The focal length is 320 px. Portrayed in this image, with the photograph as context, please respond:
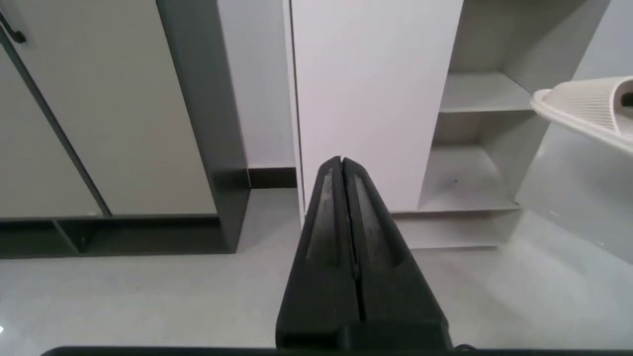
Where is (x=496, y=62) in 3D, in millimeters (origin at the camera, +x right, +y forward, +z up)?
(408, 723, 273)

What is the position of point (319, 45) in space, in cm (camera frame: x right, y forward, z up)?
(0.7, 47.3, 20.1)

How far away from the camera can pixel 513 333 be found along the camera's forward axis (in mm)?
602

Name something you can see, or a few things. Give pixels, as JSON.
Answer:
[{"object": "white slipper", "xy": [585, 104]}]

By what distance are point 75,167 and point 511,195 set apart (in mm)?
864

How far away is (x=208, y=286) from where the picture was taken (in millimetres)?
702

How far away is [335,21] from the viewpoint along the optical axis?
0.451 meters

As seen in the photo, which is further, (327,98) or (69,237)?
(69,237)

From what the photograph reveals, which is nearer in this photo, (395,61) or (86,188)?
(395,61)

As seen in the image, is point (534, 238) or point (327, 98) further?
point (534, 238)

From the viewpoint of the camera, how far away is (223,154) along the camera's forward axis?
0.701 metres

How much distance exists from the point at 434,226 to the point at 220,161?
0.511m

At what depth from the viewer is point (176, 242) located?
77.6cm

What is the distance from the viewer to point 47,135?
1.854 feet

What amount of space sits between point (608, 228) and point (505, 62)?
388 millimetres

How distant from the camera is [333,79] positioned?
503 mm

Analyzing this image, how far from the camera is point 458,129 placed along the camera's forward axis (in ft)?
2.658

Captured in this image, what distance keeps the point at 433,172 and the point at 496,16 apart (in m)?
0.353
